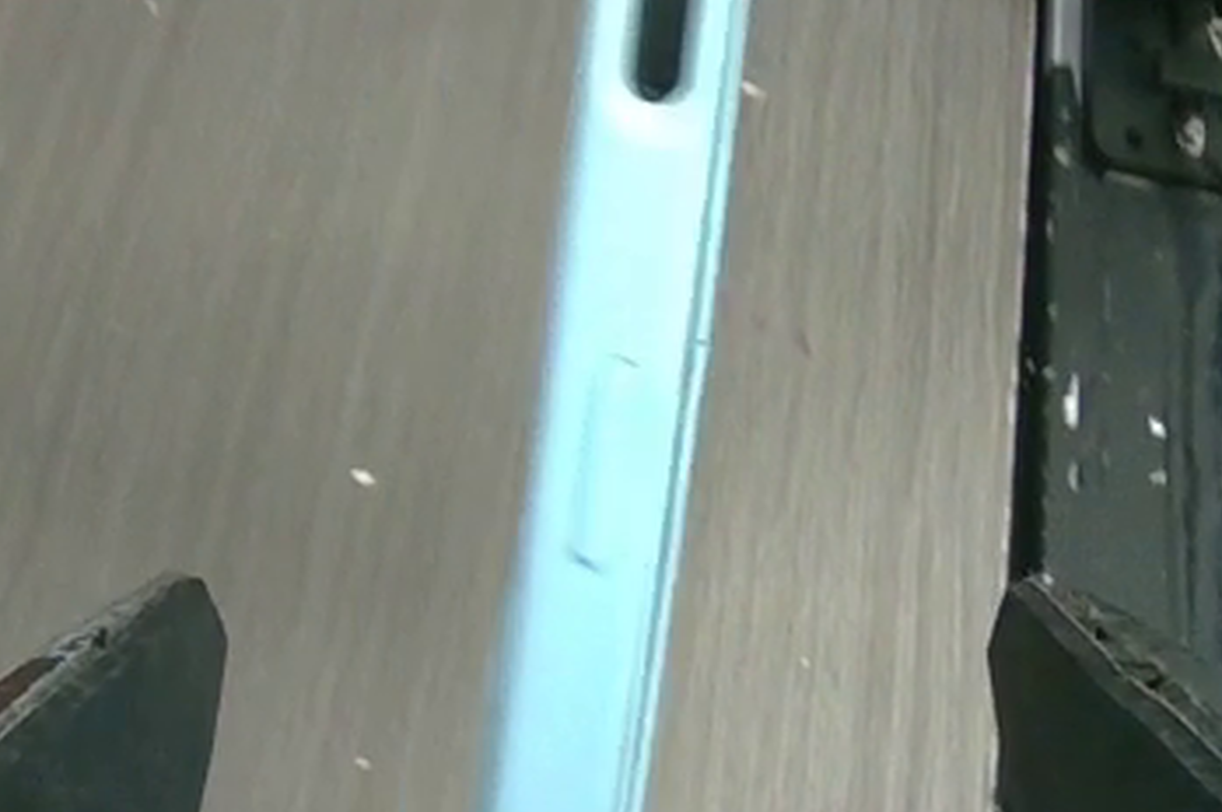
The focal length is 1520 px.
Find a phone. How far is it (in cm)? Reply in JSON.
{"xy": [579, 659], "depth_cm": 12.6}
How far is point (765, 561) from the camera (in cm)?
44.0
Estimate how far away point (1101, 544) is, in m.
0.46
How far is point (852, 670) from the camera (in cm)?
43.2
